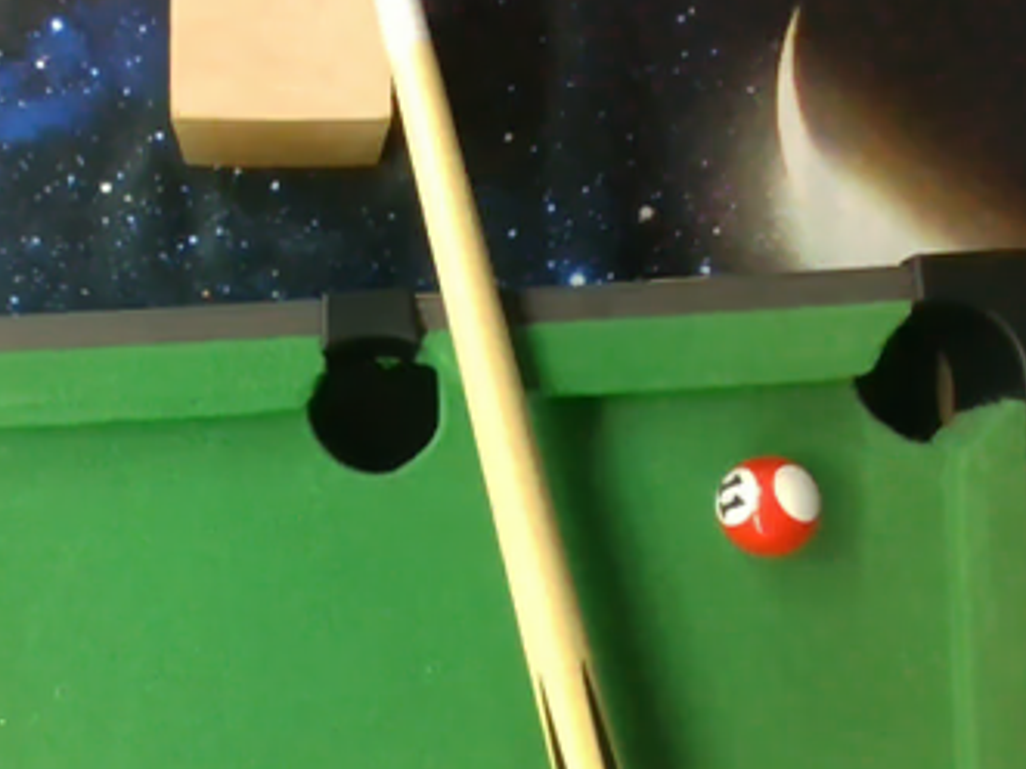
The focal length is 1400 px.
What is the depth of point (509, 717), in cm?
36.6
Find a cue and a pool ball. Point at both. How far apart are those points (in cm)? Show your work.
Cue: at (485, 355), depth ≈ 33.9 cm
Pool ball: at (770, 494), depth ≈ 34.3 cm
Difference across the image ≈ 7.8 cm
Depth difference = 34.3 - 33.9 = 0.4 cm
Distance = √(difference across the image² + depth difference²) = √(7.8² + 0.4²) = 7.8 cm
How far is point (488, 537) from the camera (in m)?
0.37
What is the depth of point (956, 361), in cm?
37.2
